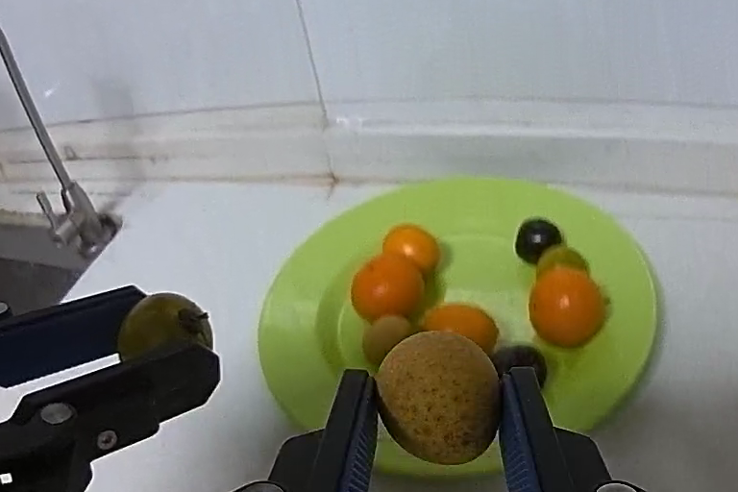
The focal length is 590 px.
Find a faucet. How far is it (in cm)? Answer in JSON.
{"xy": [79, 227], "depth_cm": 45.0}
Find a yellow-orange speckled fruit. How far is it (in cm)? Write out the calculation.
Location: (436, 382)
Edges: (435, 331), (440, 463)
Apparent size = sqrt((440 - 435)**2 + (463 - 331)**2) = 132 px
Actual size ~ 2.7 cm
Depth = focal length * actual size / apparent size = 590 * 2.7 / 132 = 12.1 cm
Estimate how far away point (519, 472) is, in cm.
9.3
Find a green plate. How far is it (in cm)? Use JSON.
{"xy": [308, 327], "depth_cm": 32.9}
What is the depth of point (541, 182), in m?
0.424
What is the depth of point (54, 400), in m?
0.100
